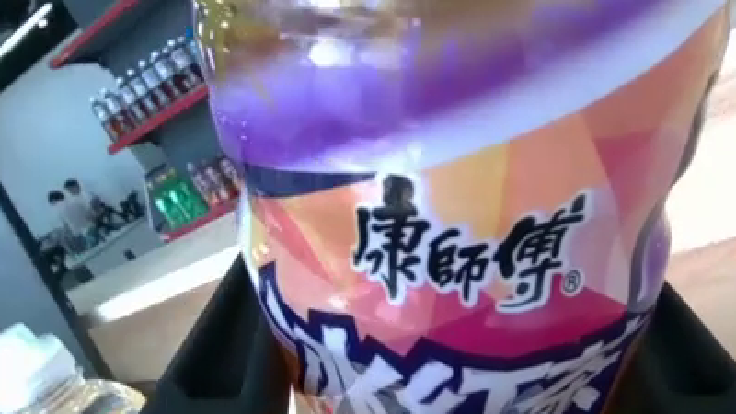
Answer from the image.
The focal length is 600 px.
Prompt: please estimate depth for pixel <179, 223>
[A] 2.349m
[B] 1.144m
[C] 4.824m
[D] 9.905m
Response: A

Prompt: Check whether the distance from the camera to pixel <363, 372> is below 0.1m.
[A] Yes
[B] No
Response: A

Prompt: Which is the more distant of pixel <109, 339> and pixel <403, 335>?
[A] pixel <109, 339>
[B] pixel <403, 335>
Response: A

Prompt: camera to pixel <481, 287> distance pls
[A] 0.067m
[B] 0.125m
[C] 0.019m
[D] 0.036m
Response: A

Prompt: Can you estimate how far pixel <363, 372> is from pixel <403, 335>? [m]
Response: 0.010m.

